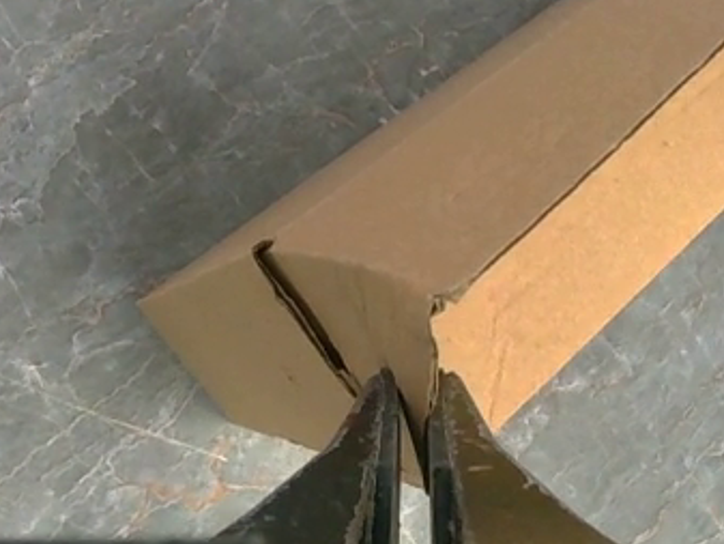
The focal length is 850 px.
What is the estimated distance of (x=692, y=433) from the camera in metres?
0.420

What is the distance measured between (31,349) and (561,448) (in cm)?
23.4

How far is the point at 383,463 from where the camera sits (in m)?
0.102

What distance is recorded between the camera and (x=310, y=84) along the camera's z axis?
36.2 centimetres

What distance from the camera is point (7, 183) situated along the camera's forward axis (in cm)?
31.7

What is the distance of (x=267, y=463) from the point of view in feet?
1.122

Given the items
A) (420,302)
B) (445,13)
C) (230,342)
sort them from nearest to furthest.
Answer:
(420,302) < (230,342) < (445,13)

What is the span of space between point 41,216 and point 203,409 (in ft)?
0.309

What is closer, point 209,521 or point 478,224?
point 478,224

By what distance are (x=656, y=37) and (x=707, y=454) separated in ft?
1.003

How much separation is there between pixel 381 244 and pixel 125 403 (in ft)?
0.683

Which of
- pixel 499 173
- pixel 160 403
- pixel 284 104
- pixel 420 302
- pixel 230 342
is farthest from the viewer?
pixel 284 104

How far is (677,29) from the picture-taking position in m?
0.179

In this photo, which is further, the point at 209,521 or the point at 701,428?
the point at 701,428

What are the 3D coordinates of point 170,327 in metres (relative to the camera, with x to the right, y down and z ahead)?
(-0.068, 0.020, 0.308)

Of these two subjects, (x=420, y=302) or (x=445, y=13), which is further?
(x=445, y=13)

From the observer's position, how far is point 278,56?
358 mm

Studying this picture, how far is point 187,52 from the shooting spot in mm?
345

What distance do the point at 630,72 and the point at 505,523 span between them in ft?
0.387

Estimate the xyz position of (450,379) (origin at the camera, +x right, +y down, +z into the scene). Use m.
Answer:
(0.015, 0.018, 0.140)

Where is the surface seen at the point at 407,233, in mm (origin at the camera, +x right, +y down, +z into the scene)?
(8, -7, 146)

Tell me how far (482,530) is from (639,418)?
35.6 cm

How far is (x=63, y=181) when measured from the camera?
32.4 centimetres
